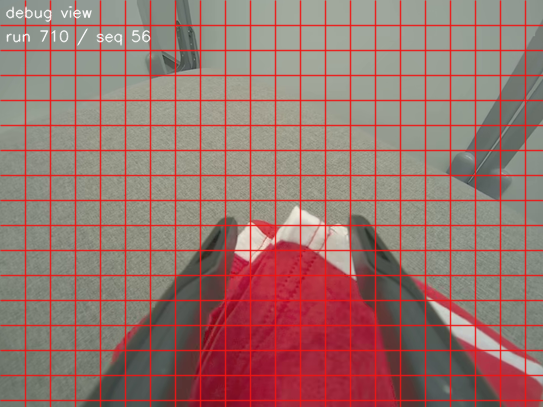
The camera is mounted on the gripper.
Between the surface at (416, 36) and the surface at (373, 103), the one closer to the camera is the surface at (416, 36).
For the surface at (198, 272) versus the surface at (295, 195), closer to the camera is the surface at (198, 272).
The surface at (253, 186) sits 0.250 metres from the camera.
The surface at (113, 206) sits 0.237 metres from the camera.
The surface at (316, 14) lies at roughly 0.609 metres from the camera.
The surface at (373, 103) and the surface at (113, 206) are 0.566 metres apart.
